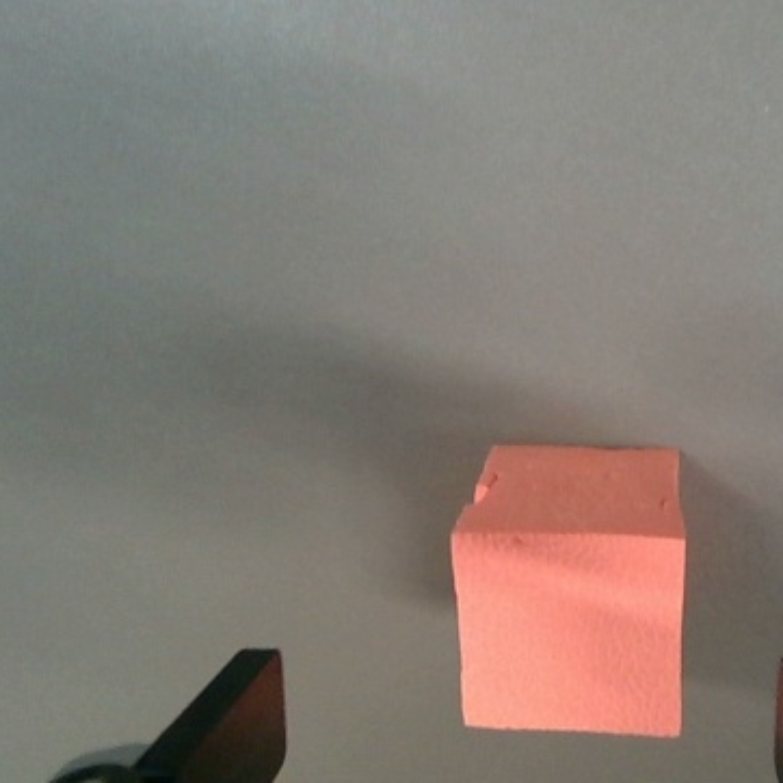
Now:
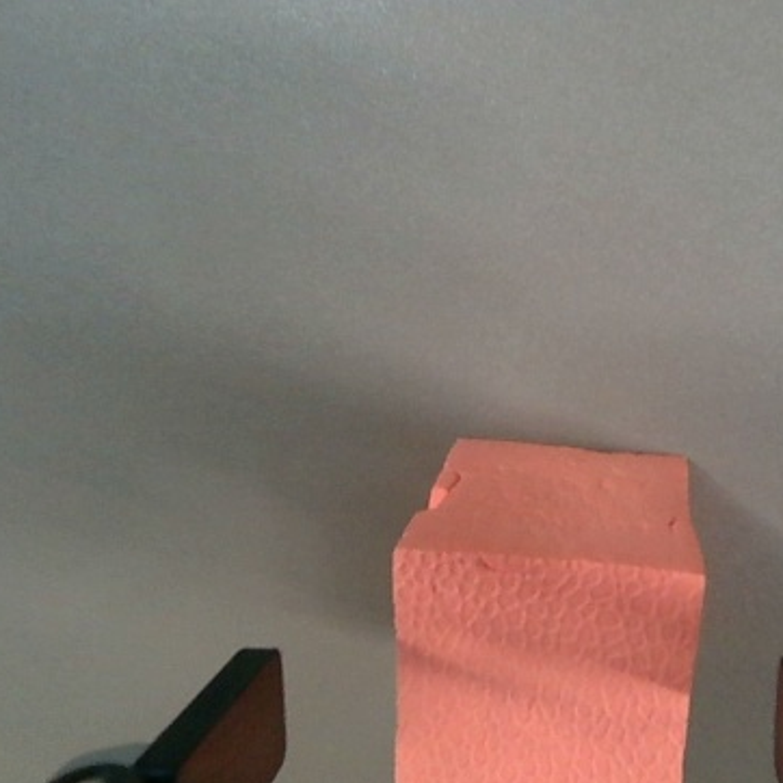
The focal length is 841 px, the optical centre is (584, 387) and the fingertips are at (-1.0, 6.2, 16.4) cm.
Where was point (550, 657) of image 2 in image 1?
[574, 608]
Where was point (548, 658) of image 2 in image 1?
[572, 610]
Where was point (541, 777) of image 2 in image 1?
[573, 702]
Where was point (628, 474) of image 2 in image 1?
[629, 466]
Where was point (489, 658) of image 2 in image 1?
[528, 612]
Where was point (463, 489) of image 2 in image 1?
[501, 485]
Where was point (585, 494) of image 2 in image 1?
[595, 483]
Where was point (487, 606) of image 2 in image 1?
[524, 573]
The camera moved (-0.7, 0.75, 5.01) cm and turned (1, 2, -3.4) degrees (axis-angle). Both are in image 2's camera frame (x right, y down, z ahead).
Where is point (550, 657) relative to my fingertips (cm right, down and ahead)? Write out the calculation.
Match in image 1: (574, 608)
Lens distortion: small
With the camera's turn undone = (574, 608) rotated by (-1, -2, 3.4) degrees = (531, 622)
Disparity in y = 622 − 657 = -35 px
Pixels from centre = 622 − 387 = 235 px
Depth = (focal length × move down − pixels from centre × move ahead) / disparity = (841 × 0.75 − 235 × 5.01) / (-35) = (630.75 − 1177.35) / (-35) = -546.6 / (-35) = 15.6 cm
Right of the camera = (x − centre x) × depth / focal length = (550 − 584) × 15.6 / 841 = -0.6 cm
Down from the camera = (y − centre y) × depth / focal length = (657 − 387) × 15.6 / 841 = 5.0 cm
Offset = (right, down, depth) − fingertips = (-0.6, 5.0, 15.6) − (-1.0, 6.2, 16.4) = (0.4, -1.2, -0.8) cm
If I closed now, would that point be between the fingertips? maybe
